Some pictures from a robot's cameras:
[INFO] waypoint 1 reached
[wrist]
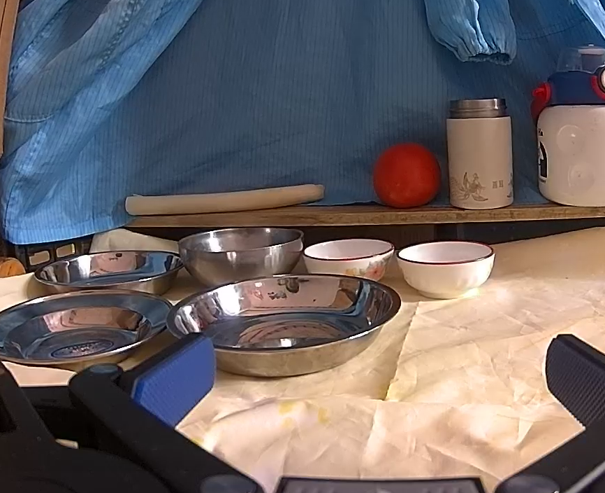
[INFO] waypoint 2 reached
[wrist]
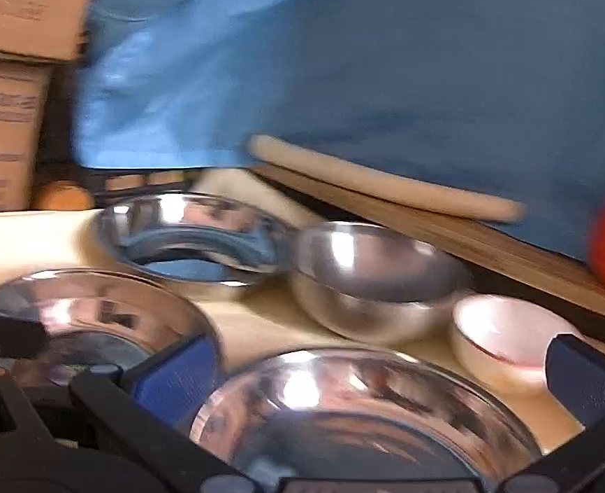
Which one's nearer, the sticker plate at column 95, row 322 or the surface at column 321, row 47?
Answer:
sticker plate at column 95, row 322
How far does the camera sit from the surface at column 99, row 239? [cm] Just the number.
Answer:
37.1
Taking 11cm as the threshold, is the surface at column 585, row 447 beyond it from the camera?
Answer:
no
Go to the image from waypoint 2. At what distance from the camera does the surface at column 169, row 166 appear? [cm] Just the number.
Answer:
46.7
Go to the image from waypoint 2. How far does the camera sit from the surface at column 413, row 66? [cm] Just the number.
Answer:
41.4
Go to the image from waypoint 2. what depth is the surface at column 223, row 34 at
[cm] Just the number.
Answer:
37.3
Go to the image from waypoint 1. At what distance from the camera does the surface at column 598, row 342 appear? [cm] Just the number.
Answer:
29.6
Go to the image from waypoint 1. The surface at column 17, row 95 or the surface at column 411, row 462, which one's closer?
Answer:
surface at column 411, row 462
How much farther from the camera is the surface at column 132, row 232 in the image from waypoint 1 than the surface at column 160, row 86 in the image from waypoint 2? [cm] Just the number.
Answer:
22.5
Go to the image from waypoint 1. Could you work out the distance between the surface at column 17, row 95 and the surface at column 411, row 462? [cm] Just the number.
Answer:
47.6
